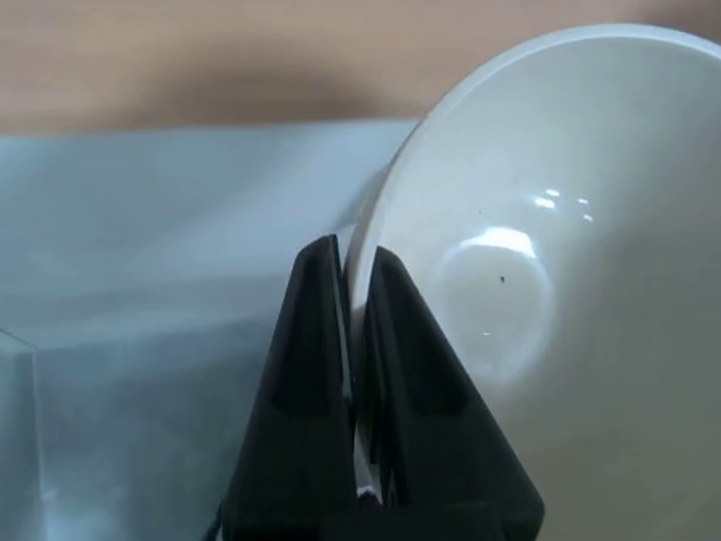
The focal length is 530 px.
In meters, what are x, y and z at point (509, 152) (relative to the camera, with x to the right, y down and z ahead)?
(0.042, -0.033, 0.154)

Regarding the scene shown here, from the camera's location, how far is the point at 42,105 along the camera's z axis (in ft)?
0.49

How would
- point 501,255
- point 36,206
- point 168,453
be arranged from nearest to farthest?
point 501,255
point 36,206
point 168,453

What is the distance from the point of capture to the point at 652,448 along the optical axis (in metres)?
0.16

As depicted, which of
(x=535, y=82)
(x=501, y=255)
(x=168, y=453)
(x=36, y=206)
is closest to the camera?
(x=535, y=82)

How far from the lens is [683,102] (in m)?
0.14

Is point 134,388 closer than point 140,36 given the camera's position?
No

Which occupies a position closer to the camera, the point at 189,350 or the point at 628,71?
the point at 628,71

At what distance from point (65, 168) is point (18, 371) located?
2.149ft

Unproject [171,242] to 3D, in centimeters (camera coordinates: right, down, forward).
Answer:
(-12.8, -1.9, 34.2)

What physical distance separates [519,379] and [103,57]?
172mm

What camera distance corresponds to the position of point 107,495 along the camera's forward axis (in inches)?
31.04

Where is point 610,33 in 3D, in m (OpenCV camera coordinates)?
(0.054, -0.051, 0.119)

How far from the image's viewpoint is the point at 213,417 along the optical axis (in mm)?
871

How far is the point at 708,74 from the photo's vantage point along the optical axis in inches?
5.20

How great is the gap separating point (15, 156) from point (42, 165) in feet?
0.04

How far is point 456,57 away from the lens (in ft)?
0.71

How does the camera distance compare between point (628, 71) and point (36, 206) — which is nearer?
point (628, 71)

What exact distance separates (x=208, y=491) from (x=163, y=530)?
0.298ft

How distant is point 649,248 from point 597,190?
0.082 ft

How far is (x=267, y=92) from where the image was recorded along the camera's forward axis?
0.18 meters

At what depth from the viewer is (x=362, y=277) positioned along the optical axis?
9.9cm

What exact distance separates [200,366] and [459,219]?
2.619 feet
